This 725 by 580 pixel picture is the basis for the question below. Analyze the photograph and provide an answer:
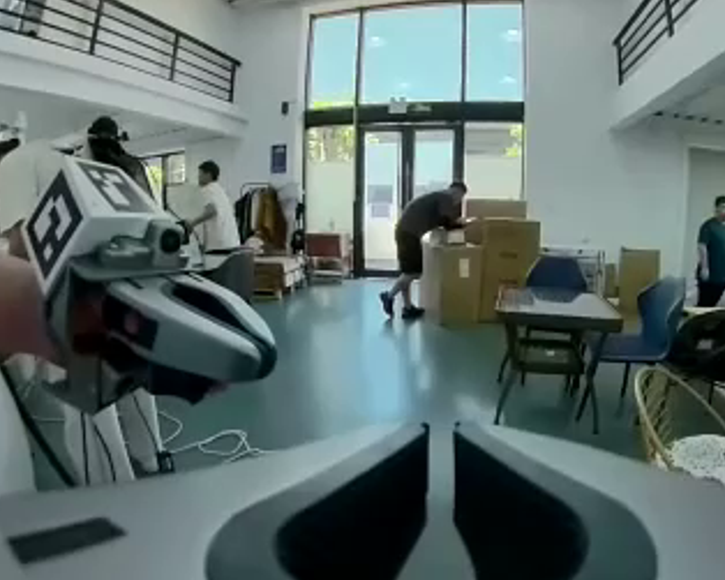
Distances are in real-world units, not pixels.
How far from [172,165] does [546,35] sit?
6291mm

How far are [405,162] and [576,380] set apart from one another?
390.2cm

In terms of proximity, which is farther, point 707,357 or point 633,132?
point 633,132

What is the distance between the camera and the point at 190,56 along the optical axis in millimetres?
4370

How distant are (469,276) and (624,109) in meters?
2.968

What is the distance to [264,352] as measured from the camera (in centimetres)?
20.6

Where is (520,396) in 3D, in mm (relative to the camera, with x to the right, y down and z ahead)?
(1029, 734, 2145)

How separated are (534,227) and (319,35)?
4.592 m

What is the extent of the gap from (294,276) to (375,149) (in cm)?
226.2

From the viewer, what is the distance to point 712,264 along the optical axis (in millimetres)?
2914

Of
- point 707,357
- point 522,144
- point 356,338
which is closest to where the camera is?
point 707,357

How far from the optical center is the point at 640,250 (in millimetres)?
3702

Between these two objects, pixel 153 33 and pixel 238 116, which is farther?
pixel 238 116

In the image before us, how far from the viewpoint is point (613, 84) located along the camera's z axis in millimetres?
3484

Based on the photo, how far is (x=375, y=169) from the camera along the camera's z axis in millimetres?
5156

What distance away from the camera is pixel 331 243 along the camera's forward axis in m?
5.152

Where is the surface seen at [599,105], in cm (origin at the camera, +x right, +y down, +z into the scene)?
(310.2, -250.5, 362.4)

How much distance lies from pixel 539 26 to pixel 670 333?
4583mm

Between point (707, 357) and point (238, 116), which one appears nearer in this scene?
point (707, 357)

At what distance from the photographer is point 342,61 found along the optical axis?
491.0 cm

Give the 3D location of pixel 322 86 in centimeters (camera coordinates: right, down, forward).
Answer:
(-74.3, -317.6, 510.2)

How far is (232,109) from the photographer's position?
5153 millimetres

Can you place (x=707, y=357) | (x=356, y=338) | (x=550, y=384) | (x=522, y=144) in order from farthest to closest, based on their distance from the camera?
(x=522, y=144)
(x=356, y=338)
(x=550, y=384)
(x=707, y=357)
